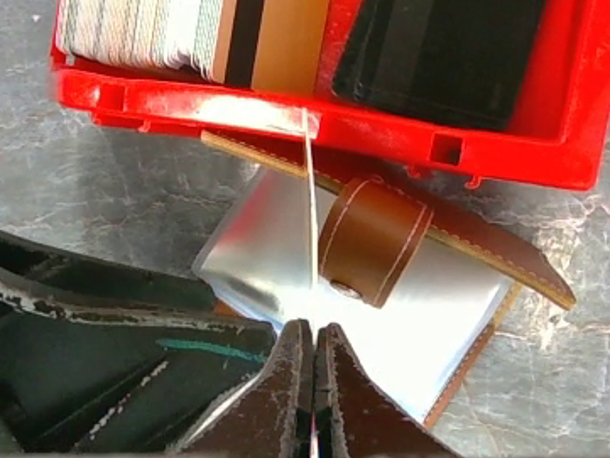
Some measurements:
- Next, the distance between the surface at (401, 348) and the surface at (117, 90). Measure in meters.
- 0.12 m
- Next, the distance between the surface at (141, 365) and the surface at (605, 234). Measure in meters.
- 0.16 m
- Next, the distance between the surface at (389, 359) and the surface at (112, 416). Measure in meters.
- 0.10 m
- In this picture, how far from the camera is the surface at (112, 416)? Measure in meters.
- 0.18 m
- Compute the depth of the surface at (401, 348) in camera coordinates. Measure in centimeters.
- 23 cm
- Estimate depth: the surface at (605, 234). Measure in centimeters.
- 22 cm
